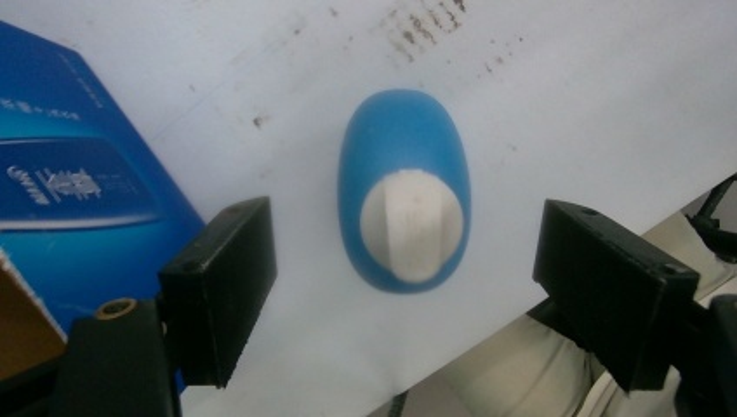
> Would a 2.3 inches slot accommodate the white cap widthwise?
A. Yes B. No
A
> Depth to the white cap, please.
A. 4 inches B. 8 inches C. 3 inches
A
